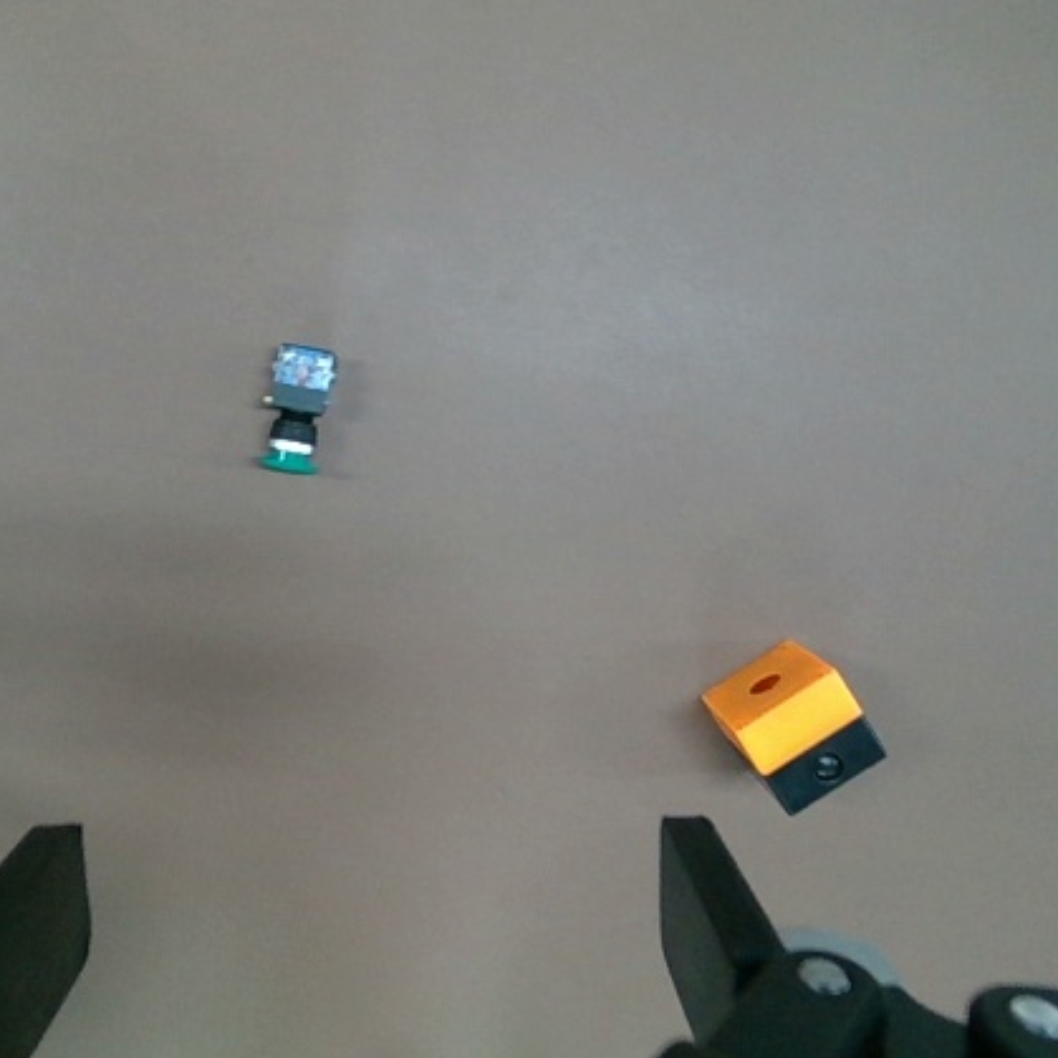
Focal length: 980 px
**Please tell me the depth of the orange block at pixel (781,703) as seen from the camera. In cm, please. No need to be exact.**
That's 59 cm.

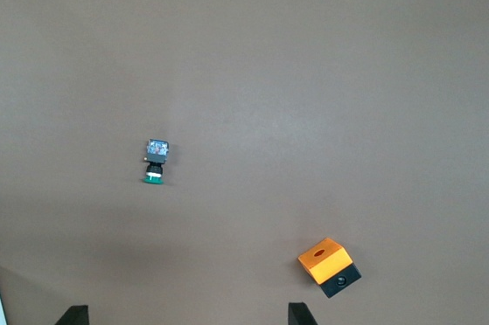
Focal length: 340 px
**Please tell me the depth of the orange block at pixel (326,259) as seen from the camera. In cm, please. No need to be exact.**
That's 59 cm.

